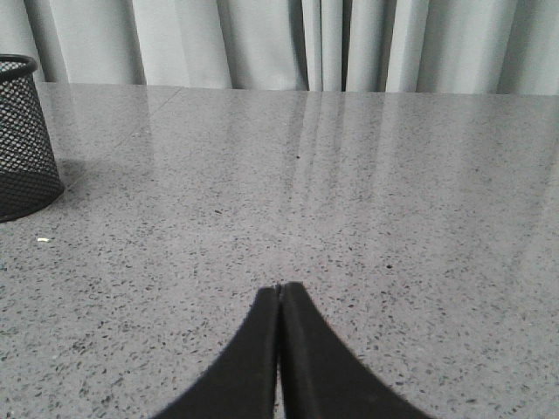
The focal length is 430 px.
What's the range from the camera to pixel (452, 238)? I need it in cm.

27.9 centimeters

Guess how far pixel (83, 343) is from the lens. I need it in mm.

200 millimeters

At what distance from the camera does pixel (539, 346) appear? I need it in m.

0.201 meters

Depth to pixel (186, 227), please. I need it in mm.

290 millimeters

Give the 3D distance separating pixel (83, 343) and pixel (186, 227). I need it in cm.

10.5 centimeters

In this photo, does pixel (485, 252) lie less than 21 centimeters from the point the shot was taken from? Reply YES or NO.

NO

